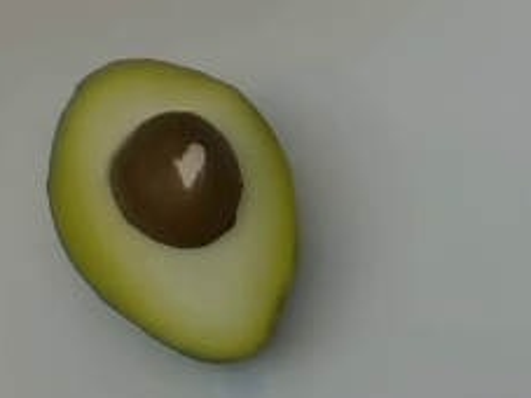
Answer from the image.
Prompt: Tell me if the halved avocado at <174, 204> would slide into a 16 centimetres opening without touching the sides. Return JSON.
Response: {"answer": true}

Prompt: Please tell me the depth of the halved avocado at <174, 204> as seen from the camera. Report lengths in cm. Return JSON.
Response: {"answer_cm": 37}

